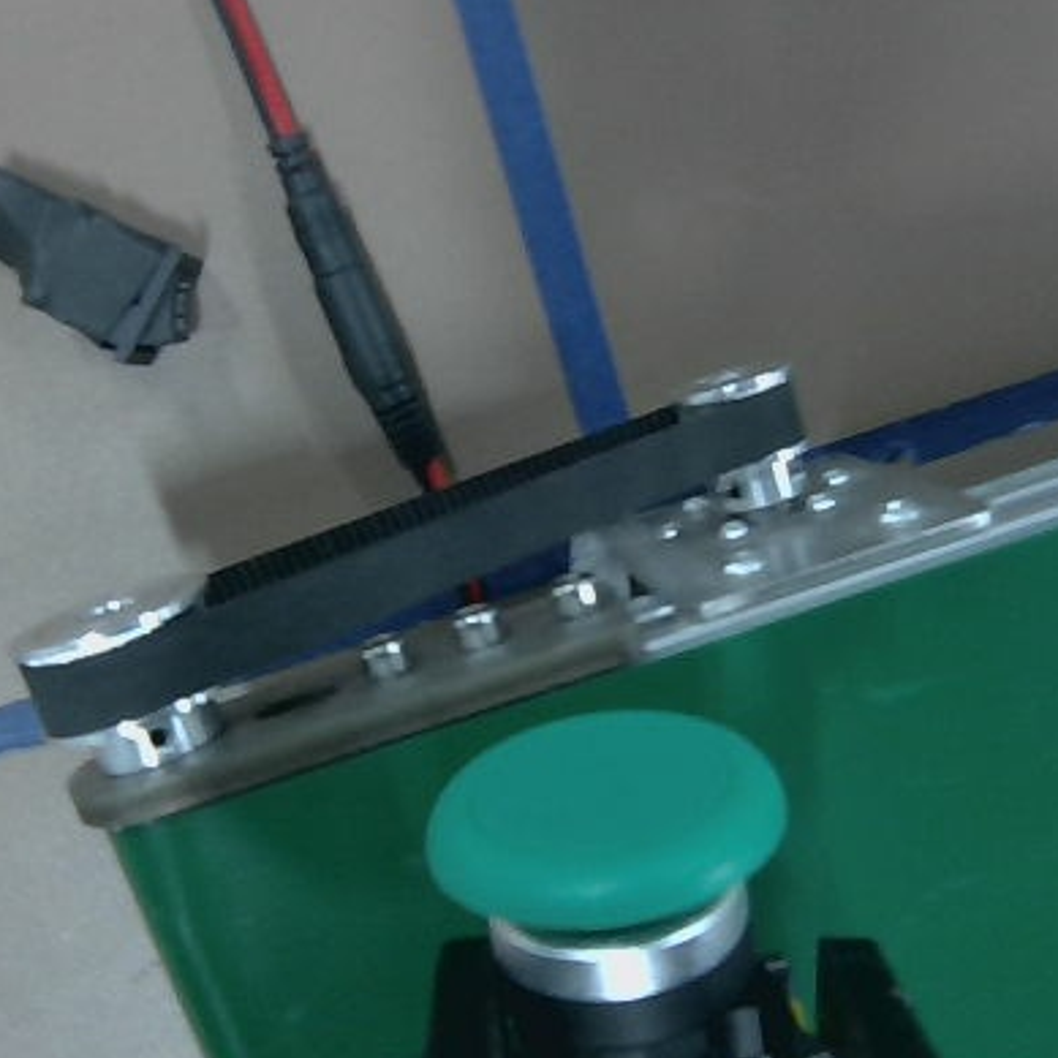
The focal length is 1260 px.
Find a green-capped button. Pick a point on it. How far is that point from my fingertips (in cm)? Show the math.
Where the fingertips would meet: pixel (657, 1014), depth ≈ 16.0 cm
Green-capped button: pixel (602, 817), depth ≈ 14.1 cm
Forward = object depth - fingertip depth = 14.1 - 16.0 = -1.9 cm
Right of the fingertips ≈ -0.8 cm
Down from the fingertips ≈ -2.9 cm
Straight-line distance = √(forward² + right² + down²) = √((-1.9)² + (-0.8)² + (-2.9)²) = 3.6 cm
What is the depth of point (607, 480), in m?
0.192
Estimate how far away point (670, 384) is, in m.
0.242
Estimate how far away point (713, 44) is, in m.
0.231
